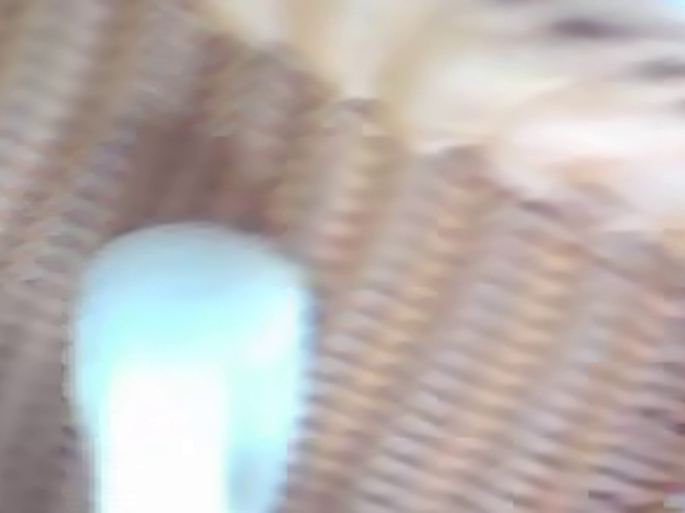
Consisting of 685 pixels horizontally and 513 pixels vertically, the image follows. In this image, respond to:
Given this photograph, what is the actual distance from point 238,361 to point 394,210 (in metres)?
0.049

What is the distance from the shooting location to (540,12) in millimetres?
166

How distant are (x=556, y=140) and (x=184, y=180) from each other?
0.075 m

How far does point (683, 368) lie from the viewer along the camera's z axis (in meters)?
0.254

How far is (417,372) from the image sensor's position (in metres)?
0.253

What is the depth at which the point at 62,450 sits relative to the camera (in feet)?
0.835

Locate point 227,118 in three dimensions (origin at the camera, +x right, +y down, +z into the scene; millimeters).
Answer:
(-23, -28, 240)

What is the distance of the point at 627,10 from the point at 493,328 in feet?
0.329

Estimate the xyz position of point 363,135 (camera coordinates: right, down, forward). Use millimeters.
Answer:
(4, -24, 242)

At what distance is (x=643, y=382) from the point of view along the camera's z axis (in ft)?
0.835

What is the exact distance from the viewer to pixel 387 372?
0.253 metres

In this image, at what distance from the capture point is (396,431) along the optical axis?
255mm

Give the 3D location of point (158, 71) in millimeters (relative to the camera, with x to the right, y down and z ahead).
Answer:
(-37, -37, 238)

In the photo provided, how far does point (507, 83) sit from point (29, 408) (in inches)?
4.86

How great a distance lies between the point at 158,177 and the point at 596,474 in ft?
0.365

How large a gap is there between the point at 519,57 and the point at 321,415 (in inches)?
3.95

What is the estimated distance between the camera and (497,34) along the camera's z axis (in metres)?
0.177

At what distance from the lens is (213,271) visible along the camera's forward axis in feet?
0.733
